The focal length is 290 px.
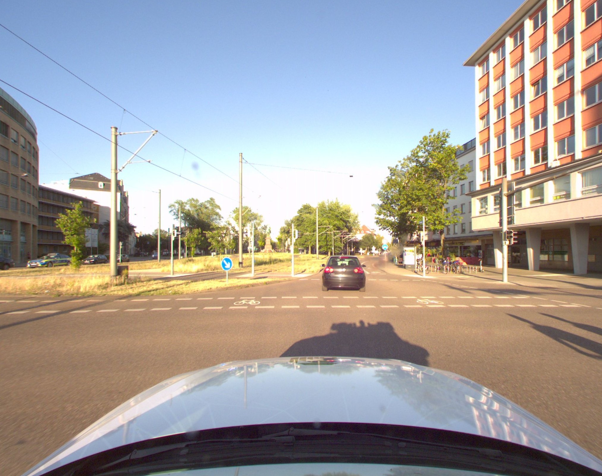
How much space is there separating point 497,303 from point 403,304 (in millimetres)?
3102

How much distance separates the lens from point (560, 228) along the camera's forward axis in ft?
91.4

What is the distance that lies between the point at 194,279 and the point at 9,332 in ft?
33.6

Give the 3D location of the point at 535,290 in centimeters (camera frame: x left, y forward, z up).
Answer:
(-1026, 1221, -228)

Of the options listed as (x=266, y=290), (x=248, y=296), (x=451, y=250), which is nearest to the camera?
(x=248, y=296)

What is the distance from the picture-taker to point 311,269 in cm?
2322

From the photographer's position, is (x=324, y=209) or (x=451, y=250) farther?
(x=324, y=209)

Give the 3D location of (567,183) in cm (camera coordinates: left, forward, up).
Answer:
(-2004, 2114, 402)

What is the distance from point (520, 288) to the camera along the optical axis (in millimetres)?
13597

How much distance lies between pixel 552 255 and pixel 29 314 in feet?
128

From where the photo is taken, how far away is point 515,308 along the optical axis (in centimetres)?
772

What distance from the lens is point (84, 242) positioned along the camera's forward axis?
965 inches

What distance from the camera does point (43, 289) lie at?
11.5 meters

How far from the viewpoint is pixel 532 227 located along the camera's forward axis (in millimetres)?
26115

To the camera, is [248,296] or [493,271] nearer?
[248,296]

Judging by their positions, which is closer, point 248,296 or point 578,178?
point 248,296

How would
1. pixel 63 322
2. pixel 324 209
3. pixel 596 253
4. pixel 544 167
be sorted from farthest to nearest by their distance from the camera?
pixel 324 209 → pixel 596 253 → pixel 544 167 → pixel 63 322

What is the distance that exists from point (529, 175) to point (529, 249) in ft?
23.8

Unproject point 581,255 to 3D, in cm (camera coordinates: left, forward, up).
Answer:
(-2206, 2188, -132)

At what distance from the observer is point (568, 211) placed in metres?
20.5

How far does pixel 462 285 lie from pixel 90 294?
53.3 feet

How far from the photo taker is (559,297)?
9.96 m

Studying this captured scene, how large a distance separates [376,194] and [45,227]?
7472cm
